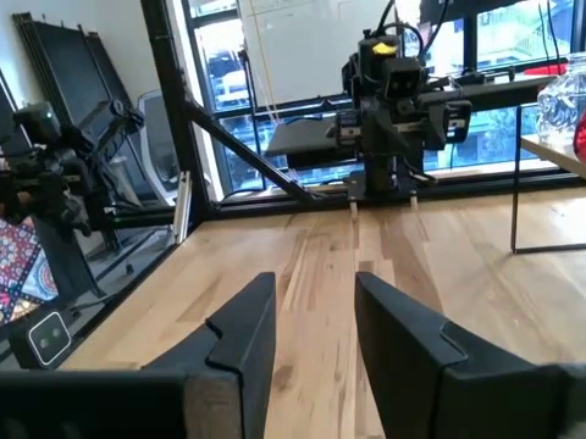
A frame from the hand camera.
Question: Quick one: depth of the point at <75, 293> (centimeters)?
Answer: It's about 239.2 centimeters away.

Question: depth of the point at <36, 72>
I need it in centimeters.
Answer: The point at <36, 72> sits about 281.2 centimeters away.

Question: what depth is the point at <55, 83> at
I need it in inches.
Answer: Close to 112.3 inches.

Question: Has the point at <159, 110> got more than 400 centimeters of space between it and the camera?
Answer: No.

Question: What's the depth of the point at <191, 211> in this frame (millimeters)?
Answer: That's 804 millimeters.

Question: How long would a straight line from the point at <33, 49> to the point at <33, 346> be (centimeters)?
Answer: Roughly 319.6 centimeters.

